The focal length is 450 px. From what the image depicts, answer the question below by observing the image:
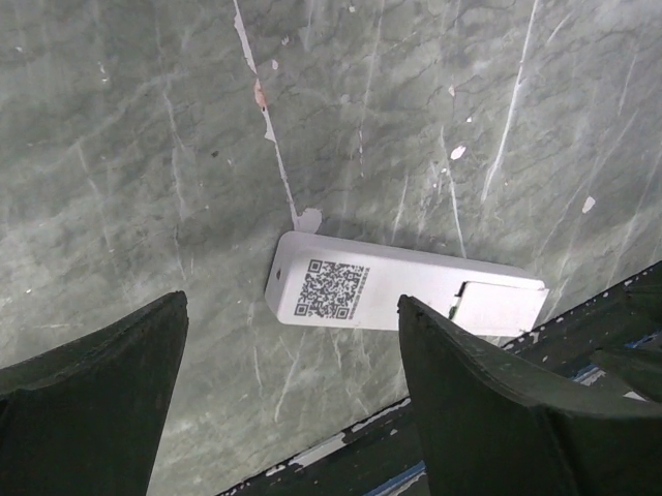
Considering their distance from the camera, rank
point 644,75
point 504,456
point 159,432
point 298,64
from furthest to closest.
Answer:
point 644,75, point 298,64, point 159,432, point 504,456

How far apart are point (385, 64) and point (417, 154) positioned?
4.2 cm

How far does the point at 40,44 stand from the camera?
13.2cm

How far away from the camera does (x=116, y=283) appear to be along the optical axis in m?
0.17

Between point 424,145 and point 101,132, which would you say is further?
point 424,145

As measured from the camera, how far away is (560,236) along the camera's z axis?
0.872 ft

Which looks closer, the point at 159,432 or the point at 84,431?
the point at 84,431

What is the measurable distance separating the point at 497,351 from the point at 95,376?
0.270ft

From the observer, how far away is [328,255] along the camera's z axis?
0.18 m

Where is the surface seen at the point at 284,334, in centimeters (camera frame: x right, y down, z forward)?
(-2.2, 4.1, 21.1)

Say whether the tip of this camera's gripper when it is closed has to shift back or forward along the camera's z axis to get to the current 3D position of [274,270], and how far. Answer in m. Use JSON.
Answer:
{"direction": "forward", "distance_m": 0.040}

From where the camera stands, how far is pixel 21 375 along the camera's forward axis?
7.7 cm

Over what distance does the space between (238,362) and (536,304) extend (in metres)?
0.16

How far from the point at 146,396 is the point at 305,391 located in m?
0.13

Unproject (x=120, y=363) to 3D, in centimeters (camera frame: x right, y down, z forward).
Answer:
(-4.6, 2.5, 9.6)

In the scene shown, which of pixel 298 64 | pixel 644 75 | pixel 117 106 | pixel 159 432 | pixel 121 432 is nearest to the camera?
pixel 121 432

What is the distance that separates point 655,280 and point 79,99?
0.37 metres

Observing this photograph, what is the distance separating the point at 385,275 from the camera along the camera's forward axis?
19.5 cm

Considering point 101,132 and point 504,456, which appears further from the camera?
point 101,132

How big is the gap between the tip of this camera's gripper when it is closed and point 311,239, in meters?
0.04

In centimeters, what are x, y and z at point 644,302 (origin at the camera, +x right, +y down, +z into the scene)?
(15.1, 2.6, 22.1)

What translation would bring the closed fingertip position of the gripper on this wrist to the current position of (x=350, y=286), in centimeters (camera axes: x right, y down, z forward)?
(2.1, -0.2, 4.1)

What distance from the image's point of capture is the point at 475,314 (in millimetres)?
227

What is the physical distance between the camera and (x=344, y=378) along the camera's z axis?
0.24 m

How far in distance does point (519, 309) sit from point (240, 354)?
0.15 m

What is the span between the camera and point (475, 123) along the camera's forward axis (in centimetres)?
21.1

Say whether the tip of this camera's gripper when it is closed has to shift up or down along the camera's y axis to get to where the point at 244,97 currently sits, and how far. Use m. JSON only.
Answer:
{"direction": "up", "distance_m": 0.074}
